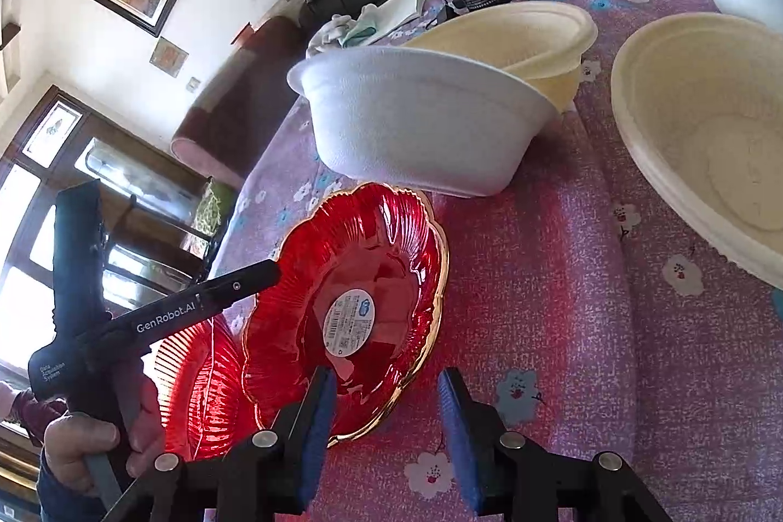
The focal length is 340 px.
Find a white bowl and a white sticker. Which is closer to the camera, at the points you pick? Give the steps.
White bowl: at (418, 116), depth ≈ 10.9 cm
White sticker: at (351, 308), depth ≈ 21.0 cm
Comparison: 10.9 < 21.0
Closer: white bowl
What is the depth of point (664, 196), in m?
0.074
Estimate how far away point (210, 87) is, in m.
1.136
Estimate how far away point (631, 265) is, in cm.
11.2
